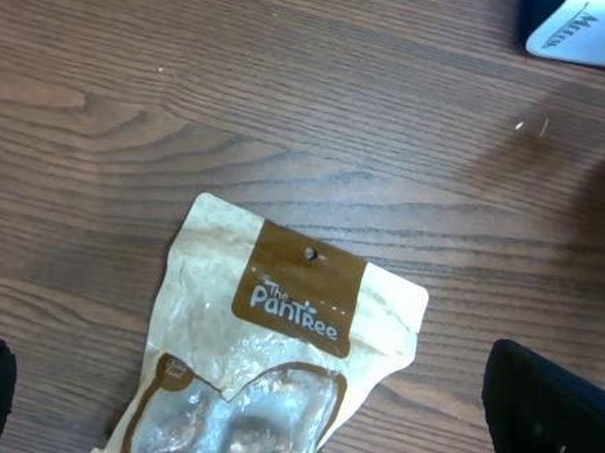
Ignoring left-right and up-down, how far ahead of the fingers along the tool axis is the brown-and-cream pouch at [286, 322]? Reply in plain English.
The fingertips would draw even with the brown-and-cream pouch at [286, 322] after a forward move of 12.3 centimetres.

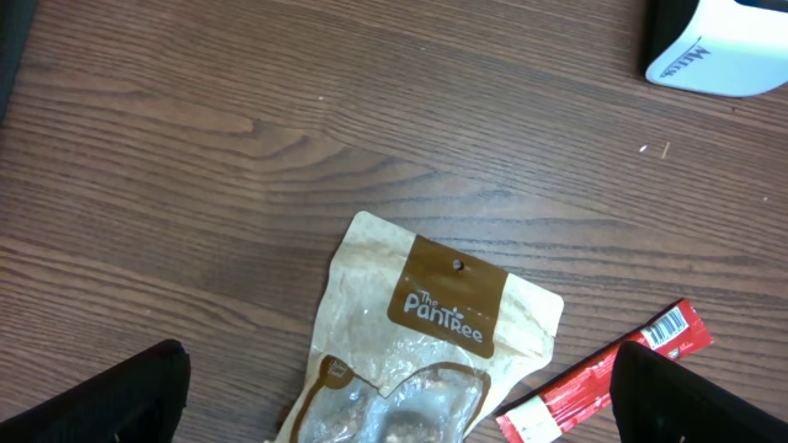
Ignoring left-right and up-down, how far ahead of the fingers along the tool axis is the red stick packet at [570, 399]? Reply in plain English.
The fingertips would draw even with the red stick packet at [570, 399] after a forward move of 11.7 centimetres.

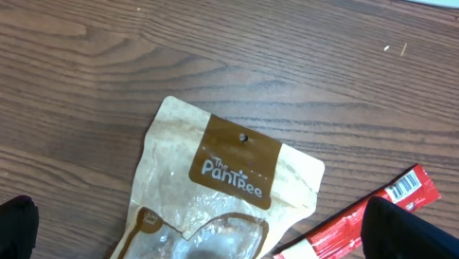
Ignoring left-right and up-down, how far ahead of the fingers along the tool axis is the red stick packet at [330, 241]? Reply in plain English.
The fingertips would draw even with the red stick packet at [330, 241] after a forward move of 11.7 centimetres.

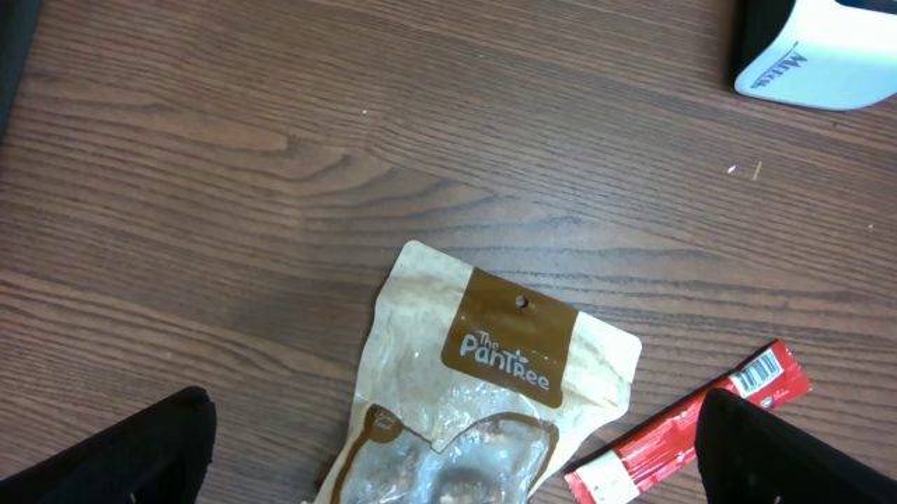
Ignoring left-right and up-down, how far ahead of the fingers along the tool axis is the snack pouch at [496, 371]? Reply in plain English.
The fingertips would draw even with the snack pouch at [496, 371] after a forward move of 12.0 centimetres.

